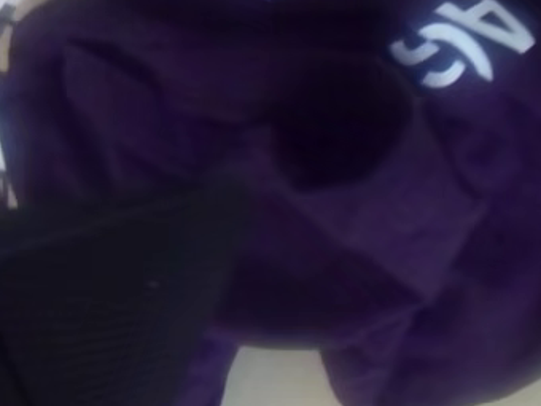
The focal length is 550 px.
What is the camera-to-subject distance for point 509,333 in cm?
17.0

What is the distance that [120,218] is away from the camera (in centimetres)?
7.4

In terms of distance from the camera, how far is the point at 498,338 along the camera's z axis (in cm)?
17.1

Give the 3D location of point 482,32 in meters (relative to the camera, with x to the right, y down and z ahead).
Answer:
(0.058, -0.046, 0.137)

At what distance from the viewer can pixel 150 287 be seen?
83 millimetres

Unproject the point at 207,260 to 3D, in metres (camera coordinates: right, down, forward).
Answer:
(-0.012, 0.011, 0.099)

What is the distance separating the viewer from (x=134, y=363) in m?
0.080

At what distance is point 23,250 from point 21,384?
1.6 cm

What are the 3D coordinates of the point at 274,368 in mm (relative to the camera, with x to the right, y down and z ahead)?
(-2, 80, 258)

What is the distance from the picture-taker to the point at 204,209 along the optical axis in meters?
0.095

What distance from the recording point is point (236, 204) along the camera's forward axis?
4.21 inches

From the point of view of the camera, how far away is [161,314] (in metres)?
0.086

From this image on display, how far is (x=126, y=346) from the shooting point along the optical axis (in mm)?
78
